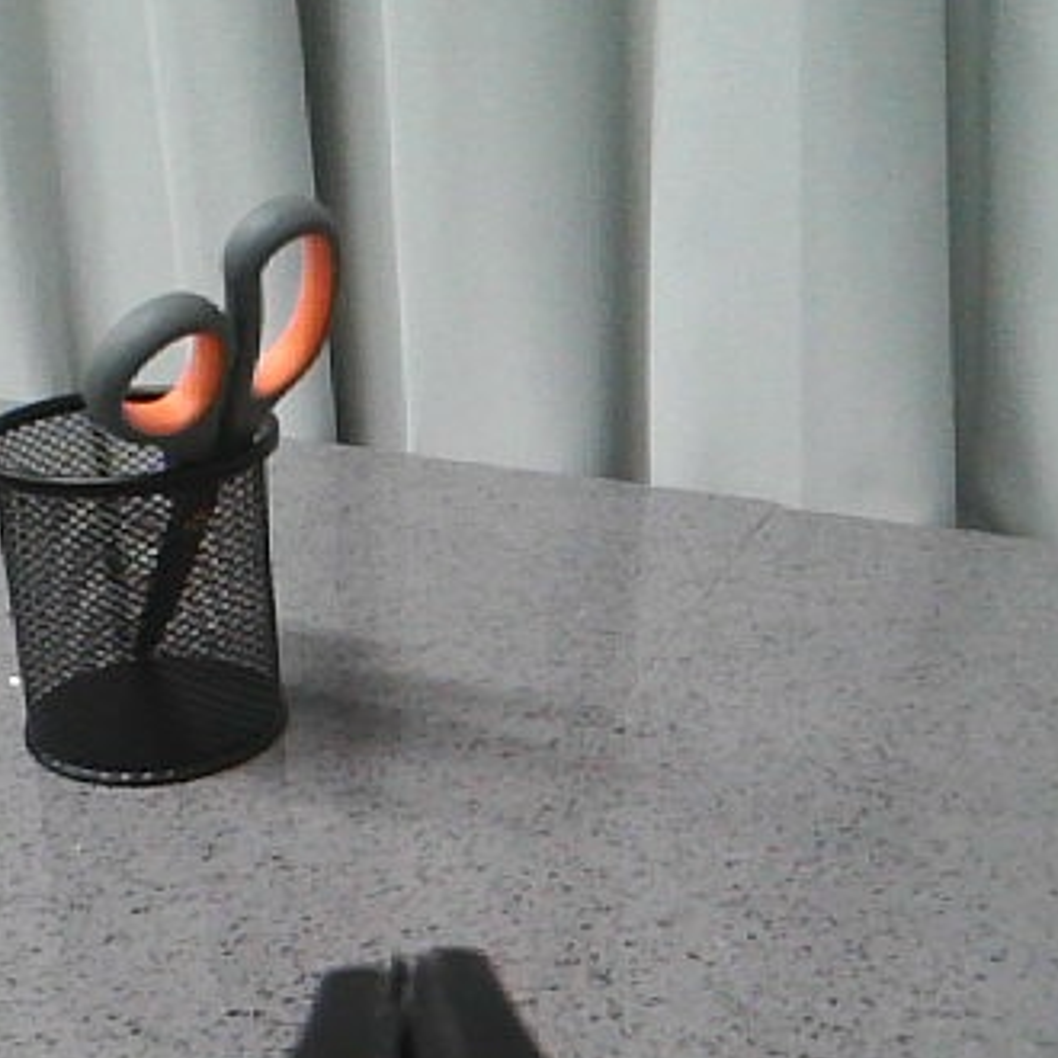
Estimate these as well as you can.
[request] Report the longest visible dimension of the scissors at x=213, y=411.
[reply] I'd put the scissors at x=213, y=411 at 74 millimeters.
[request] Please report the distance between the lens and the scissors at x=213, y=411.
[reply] 404 millimeters from the camera.
